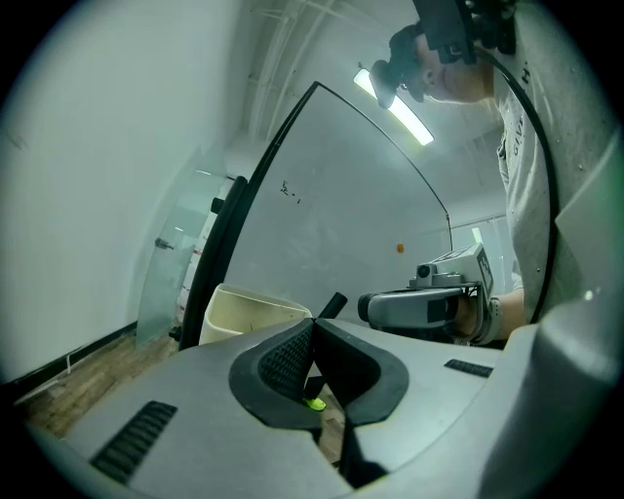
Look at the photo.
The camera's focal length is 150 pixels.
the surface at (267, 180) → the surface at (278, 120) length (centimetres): 309
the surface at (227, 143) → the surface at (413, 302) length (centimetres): 309
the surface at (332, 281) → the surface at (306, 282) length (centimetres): 6
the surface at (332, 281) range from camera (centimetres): 29
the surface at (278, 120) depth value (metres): 2.22
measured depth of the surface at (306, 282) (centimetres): 26
